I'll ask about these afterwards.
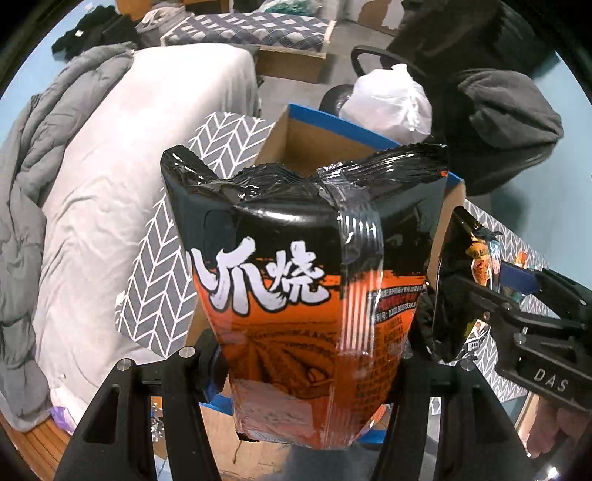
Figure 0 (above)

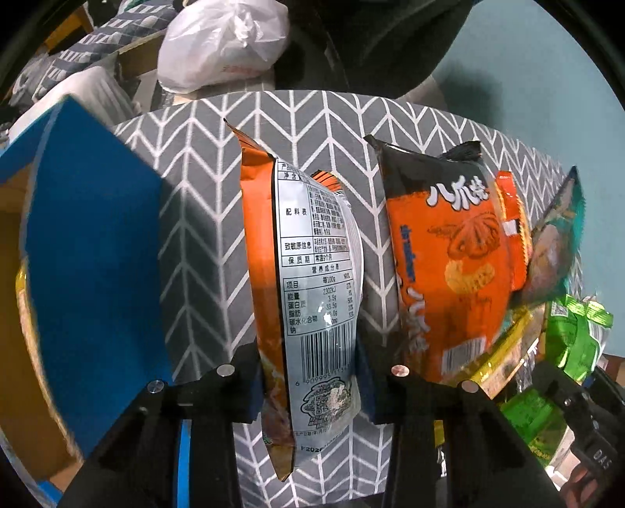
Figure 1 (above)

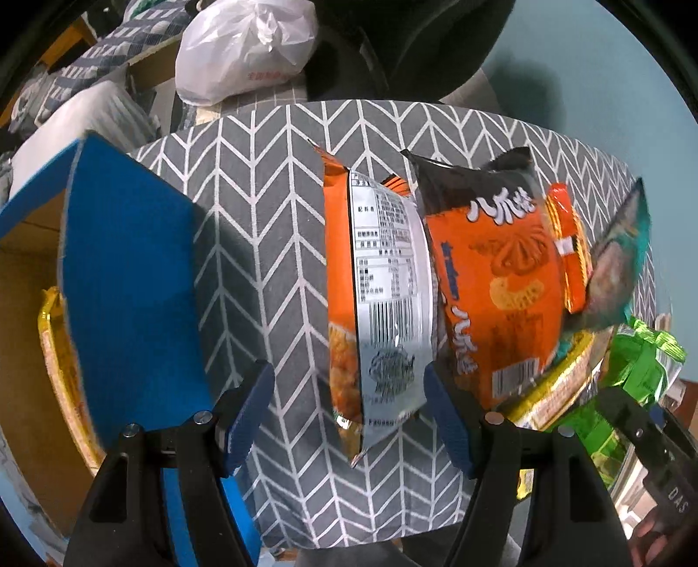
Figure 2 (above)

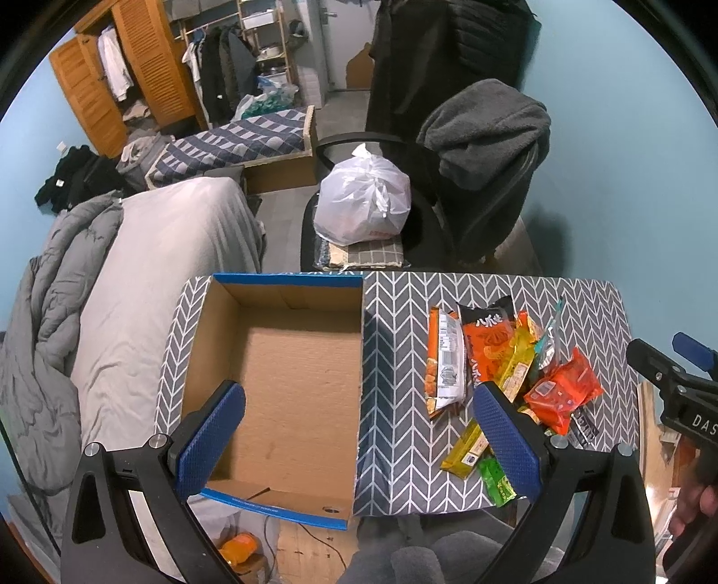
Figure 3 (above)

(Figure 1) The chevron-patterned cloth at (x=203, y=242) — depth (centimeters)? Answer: Approx. 13.8 centimeters
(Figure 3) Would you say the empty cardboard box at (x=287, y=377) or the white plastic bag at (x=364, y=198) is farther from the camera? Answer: The white plastic bag
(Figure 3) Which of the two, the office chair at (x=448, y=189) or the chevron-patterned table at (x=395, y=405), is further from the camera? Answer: The office chair
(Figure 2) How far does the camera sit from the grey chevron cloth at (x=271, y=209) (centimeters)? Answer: Approx. 15.5 centimeters
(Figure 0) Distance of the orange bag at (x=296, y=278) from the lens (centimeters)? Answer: Approx. 5.6 centimeters
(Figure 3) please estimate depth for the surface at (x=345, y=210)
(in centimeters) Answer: Approx. 61.9 centimeters
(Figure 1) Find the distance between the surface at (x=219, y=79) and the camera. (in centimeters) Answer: Approx. 28.7 centimeters
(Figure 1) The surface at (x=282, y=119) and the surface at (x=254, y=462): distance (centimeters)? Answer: Approx. 25.6 centimeters
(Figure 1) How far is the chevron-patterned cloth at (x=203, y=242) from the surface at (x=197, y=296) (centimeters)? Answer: Approx. 3.3 centimeters
